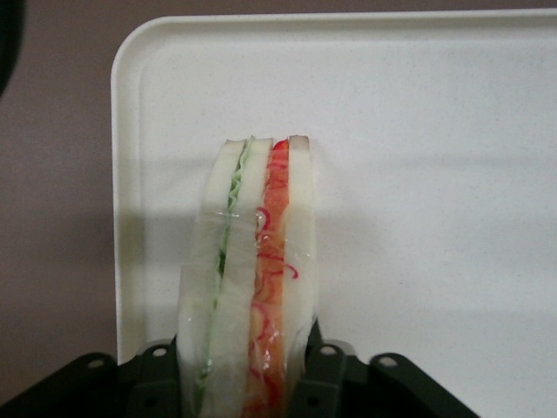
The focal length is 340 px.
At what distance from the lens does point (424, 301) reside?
194 millimetres

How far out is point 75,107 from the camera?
0.658ft

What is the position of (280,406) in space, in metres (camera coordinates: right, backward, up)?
(0.000, -0.109, -0.062)

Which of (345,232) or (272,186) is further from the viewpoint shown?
(345,232)

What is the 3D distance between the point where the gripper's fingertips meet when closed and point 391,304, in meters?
0.08

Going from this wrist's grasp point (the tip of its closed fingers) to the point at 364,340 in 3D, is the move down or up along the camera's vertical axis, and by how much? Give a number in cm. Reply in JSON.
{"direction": "down", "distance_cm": 2.1}

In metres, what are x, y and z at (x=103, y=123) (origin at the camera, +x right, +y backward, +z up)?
(-0.106, -0.200, 0.054)

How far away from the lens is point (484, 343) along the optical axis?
0.19m

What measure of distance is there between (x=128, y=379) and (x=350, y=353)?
0.12 metres

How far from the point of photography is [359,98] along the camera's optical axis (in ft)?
0.62

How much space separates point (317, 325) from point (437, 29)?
16.6 cm

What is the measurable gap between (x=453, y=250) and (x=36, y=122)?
0.844 ft

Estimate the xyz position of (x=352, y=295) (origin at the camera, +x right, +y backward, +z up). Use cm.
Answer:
(4.2, -19.5, -4.8)

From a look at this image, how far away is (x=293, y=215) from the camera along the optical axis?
0.15m

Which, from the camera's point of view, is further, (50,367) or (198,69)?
(50,367)

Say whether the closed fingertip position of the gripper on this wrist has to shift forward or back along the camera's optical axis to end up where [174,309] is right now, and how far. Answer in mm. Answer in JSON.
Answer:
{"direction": "forward", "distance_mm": 38}

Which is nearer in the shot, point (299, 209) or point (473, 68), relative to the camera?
point (299, 209)

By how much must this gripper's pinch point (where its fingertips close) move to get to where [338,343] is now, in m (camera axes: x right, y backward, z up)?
(0.045, -0.031, -0.023)

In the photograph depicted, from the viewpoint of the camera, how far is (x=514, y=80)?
0.598 ft

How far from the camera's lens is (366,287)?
0.20 meters

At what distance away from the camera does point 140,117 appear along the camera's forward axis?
0.20 metres

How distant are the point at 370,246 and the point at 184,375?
0.12m

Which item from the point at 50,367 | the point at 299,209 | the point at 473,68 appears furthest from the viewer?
the point at 50,367

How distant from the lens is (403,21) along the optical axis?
0.579ft

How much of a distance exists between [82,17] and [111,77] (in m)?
0.05

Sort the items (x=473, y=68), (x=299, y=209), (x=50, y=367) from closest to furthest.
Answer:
(x=299, y=209), (x=473, y=68), (x=50, y=367)

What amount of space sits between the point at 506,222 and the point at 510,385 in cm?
9.5
